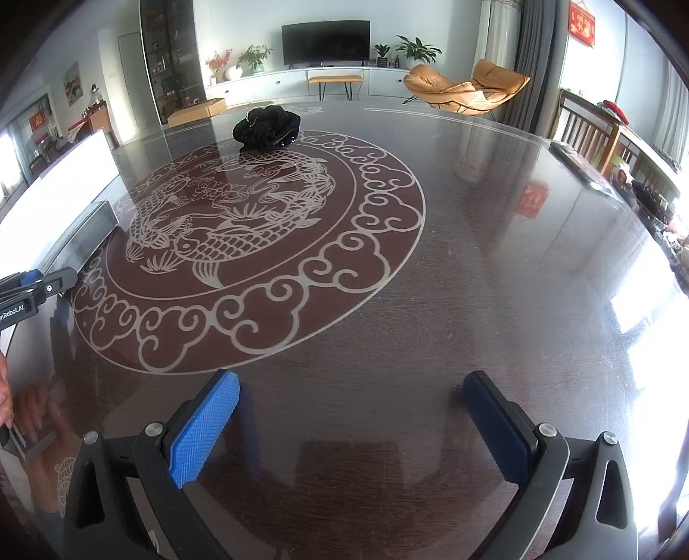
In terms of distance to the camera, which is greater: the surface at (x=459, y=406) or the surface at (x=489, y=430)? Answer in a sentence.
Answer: When the surface at (x=459, y=406) and the surface at (x=489, y=430) are compared by camera distance, the farther is the surface at (x=459, y=406).
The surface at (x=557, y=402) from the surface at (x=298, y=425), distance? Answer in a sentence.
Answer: The Euclidean distance from the surface at (x=557, y=402) to the surface at (x=298, y=425) measures 12.3cm.
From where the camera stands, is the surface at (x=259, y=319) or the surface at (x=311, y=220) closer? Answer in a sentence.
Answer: For the surface at (x=259, y=319) versus the surface at (x=311, y=220), closer to the camera is the surface at (x=259, y=319).
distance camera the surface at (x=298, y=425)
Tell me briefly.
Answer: The surface at (x=298, y=425) sits 9.5cm from the camera.
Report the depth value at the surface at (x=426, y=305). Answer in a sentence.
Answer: In this image, the depth of the surface at (x=426, y=305) is roughly 13.0cm.
